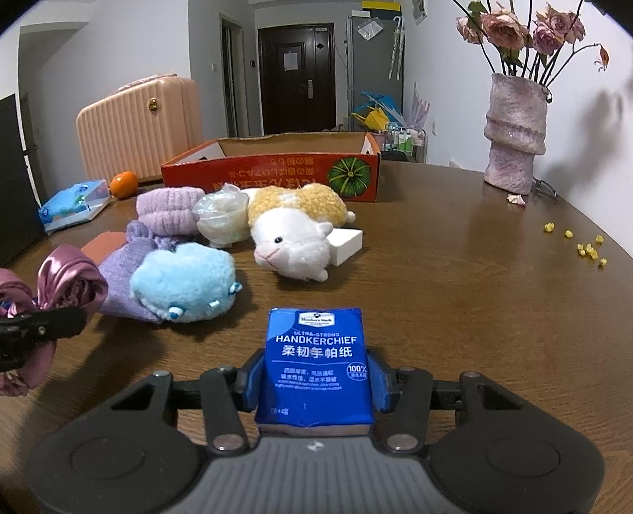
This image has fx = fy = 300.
dist the surface at (151, 276) to the red box located at (272, 173), in mm? Answer: Approximately 248 mm
Find a vase. Give the pixel, then the depth in mm. Answer: (515, 138), 434 mm
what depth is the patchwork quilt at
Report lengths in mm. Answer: Patchwork quilt not found
Locate a tissue pack and estimate the distance from the camera (mm). Answer: (317, 364), 124 mm
Quick check: how far is the blue plush located at (184, 284) from the surface at (210, 293), in mm? Answer: Approximately 19 mm
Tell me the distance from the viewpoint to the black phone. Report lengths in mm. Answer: Black phone not visible
